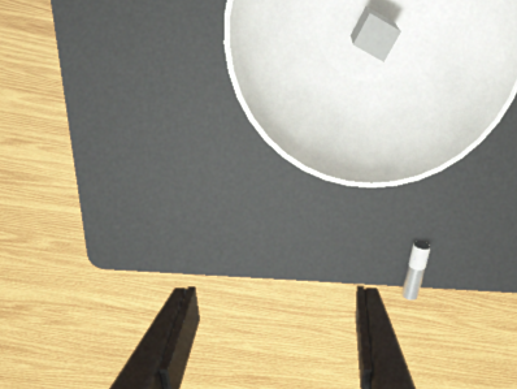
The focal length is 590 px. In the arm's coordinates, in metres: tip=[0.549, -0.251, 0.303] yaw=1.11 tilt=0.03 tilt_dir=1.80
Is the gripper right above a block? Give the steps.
Block: at (374, 34)
Going straight down, the gripper lands at: (300, 29)
Gap right in the picture ≈ 0.047 m
Gap up in the picture ≈ 0.002 m
Picture right, in the arm's axes = (cos(yaw), sin(yaw)) = (cos(1.11), sin(1.11)) = (0.445, 0.896)
Picture up, in the arm's axes = (-sin(yaw), cos(yaw)) = (-0.896, 0.445)
Move = gap right × picture right + gap up × picture up = 0.047 × (0.445, 0.896) + 0.002 × (-0.896, 0.445) = (0.019, 0.043) m
Target = tip + move = (0.549, -0.251) + (0.019, 0.043) = (0.568, -0.208) m
Distance to move = √(0.019² + 0.043²) = 0.047 m
Lined up (within 0.02 m)? 0.047 ≥ 0.02, so no
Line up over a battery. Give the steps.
Battery: at (416, 269)
Going straight down, the gripper lands at: (300, 29)
Gap right in the picture ≈ 0.092 m
Gap up in the picture ≈ -0.185 m
Picture right, in the arm's axes = (cos(yaw), sin(yaw)) = (cos(1.11), sin(1.11)) = (0.445, 0.896)
Picture up, in the arm's axes = (-sin(yaw), cos(yaw)) = (-0.896, 0.445)
Move = gap right × picture right + gap up × picture up = 0.092 × (0.445, 0.896) + (-0.185) × (-0.896, 0.445) = (0.207, 0.000) m
Target = tip + move = (0.549, -0.251) + (0.207, 0.000) = (0.756, -0.251) m
Distance to move = √(0.207² + 0.000²) = 0.207 m
Already lined up (within 0.02 m)? 0.207 ≥ 0.02, so no
